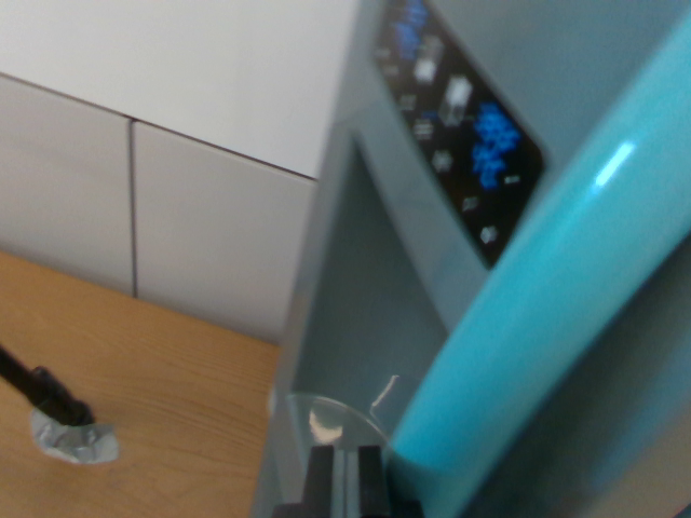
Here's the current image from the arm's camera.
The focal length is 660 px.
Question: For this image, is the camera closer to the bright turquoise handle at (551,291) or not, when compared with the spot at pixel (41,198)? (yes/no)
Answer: Yes

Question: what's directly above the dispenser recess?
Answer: a dark control panel with lit icons

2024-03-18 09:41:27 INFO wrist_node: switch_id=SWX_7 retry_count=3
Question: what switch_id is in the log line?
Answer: SWX_7

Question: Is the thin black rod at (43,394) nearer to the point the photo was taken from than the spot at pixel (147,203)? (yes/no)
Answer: Yes

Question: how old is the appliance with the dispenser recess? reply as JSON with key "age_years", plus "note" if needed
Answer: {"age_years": null, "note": "can't tell its age from the photo"}

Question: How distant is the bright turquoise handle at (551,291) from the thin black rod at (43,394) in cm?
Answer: approx 44.2 centimeters

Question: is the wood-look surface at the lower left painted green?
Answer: No, it's a light orange-brown.

